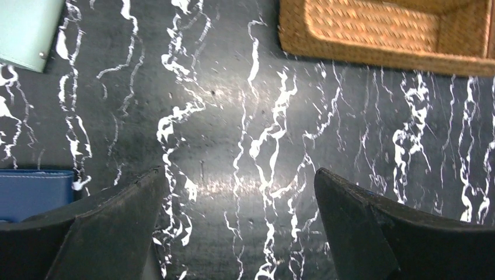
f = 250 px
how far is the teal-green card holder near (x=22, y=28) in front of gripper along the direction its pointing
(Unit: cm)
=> 13.7
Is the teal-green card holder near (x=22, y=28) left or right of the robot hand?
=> left
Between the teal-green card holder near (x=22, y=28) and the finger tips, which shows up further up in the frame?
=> the teal-green card holder near (x=22, y=28)
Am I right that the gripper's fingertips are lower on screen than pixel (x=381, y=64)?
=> yes
